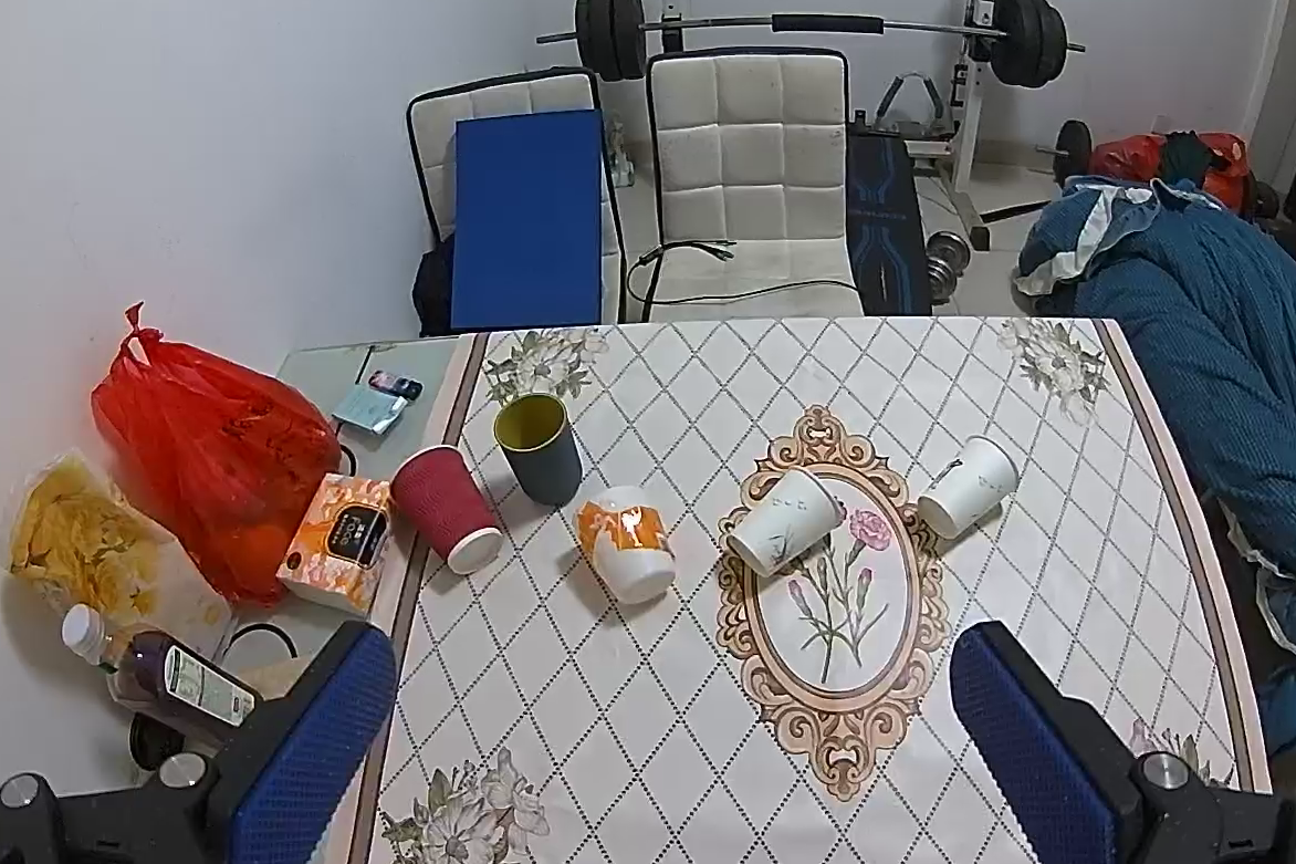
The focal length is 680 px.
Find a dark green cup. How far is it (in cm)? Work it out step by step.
Location: (537, 448)
Endpoints: (511, 467), (573, 435)
Size in pixels = √((573 − 511)² + (467 − 435)²) = 70 px
Actual size ≈ 6.9 cm
Distance = focal length × actual size ÷ size in pixels = 680 × 6.9 ÷ 70 = 67.0 cm
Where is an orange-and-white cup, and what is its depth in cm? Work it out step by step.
Location: (626, 542)
Endpoints: (614, 503), (640, 604)
Size in pixels = √((640 − 614)² + (604 − 503)²) = 104 px
Actual size ≈ 9.5 cm
Distance = focal length × actual size ÷ size in pixels = 680 × 9.5 ÷ 104 = 62.1 cm
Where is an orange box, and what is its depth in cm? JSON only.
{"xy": [338, 538], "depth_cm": 64.0}
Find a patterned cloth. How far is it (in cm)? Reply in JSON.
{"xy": [665, 781], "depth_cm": 52.1}
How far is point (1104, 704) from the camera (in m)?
0.510
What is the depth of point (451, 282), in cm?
127.2
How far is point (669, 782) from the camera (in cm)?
52.1
